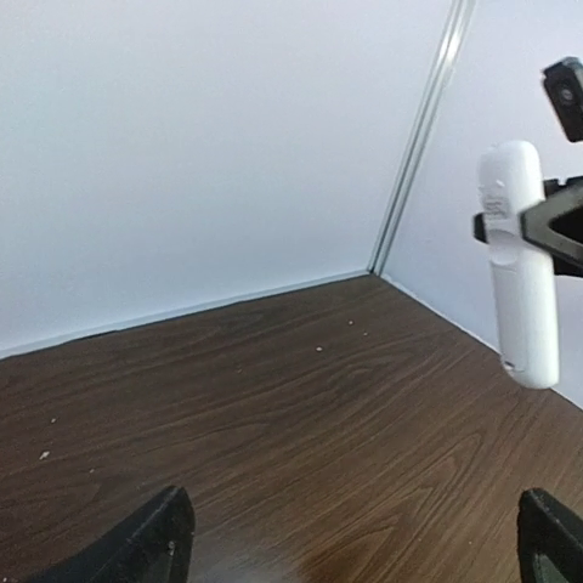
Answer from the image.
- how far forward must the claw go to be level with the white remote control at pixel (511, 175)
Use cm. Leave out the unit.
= 14.1
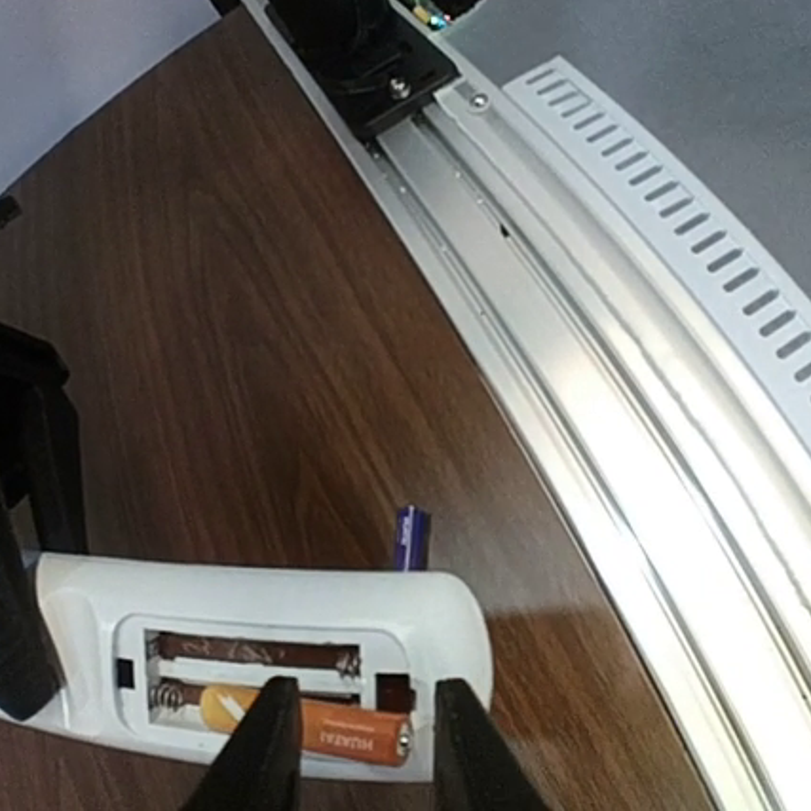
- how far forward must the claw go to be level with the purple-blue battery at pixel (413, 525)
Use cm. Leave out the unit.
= 12.8
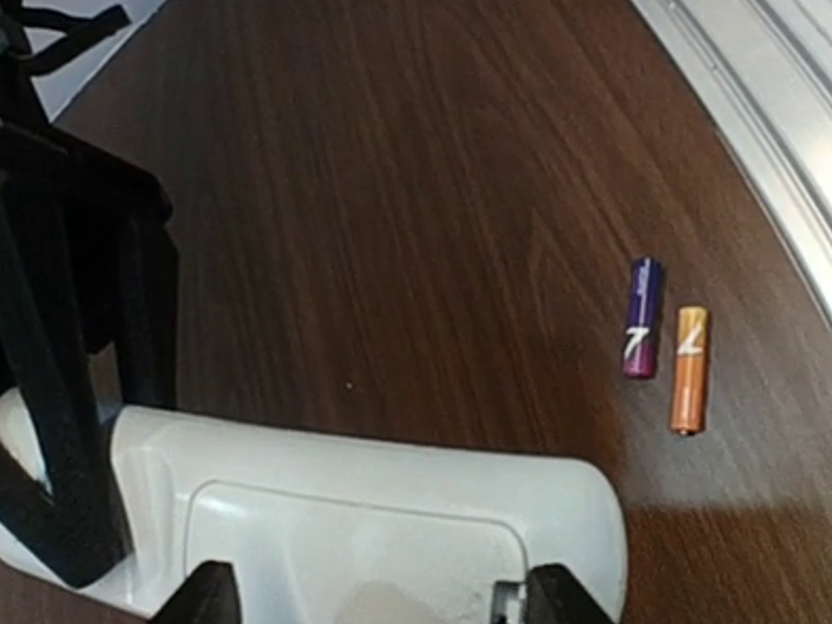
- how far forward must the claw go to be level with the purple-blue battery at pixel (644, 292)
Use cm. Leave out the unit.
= 15.1
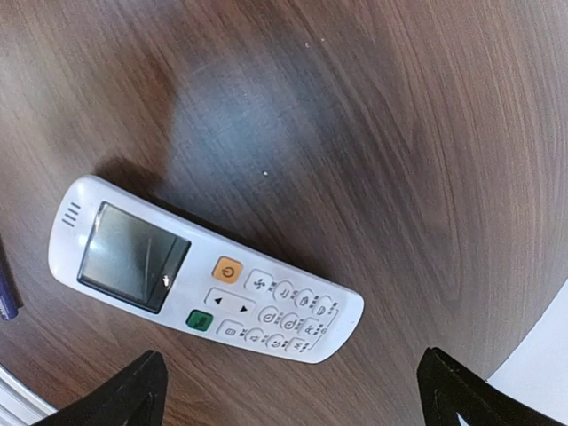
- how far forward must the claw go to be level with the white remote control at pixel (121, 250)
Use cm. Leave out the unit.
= 2.1
